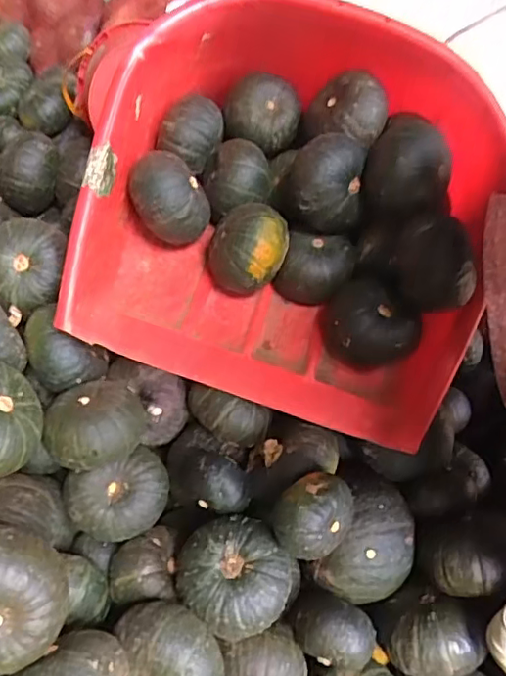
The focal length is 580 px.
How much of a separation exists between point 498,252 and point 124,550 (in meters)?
0.469

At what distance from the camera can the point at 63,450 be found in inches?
22.12

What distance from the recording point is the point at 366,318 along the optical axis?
2.115 feet

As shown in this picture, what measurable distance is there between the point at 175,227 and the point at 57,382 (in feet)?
0.717

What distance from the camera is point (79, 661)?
443 mm

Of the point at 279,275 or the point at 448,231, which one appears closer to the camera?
the point at 448,231

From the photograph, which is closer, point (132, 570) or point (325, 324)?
point (132, 570)

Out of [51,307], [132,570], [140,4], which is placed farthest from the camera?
[140,4]

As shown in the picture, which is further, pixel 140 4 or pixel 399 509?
pixel 140 4

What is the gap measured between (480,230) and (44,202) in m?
0.665

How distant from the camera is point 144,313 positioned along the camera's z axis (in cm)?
65.6

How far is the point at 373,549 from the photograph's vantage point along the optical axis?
0.587m

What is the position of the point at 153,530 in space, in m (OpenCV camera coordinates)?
(-0.109, 0.210, 0.621)

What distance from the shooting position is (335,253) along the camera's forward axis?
0.691m

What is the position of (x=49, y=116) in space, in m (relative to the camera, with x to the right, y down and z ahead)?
(-0.372, -0.402, 1.074)

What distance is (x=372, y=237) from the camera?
68.7 centimetres

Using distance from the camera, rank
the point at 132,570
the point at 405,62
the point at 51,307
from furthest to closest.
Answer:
1. the point at 405,62
2. the point at 51,307
3. the point at 132,570

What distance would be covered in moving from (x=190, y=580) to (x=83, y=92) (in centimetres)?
82.2

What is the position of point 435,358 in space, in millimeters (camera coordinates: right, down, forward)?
(200, 23, 644)

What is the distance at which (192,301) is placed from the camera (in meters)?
0.692

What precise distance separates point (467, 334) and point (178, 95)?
1.479ft

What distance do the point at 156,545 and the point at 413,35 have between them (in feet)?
2.026

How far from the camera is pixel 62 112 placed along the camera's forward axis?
1.069 metres
